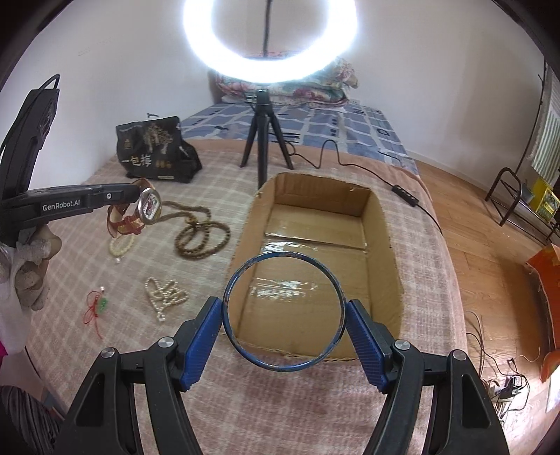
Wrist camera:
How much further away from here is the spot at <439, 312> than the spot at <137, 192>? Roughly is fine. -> 7 cm
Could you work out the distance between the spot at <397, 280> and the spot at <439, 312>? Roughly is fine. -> 12 cm
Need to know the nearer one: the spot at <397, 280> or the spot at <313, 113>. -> the spot at <397, 280>
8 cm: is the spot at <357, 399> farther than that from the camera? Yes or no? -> yes
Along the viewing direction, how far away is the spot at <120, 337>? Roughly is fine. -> 20 cm
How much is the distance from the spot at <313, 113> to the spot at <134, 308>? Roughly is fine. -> 104 cm
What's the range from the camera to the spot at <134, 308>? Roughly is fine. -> 23 cm
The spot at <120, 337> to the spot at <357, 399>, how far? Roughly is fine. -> 30 cm
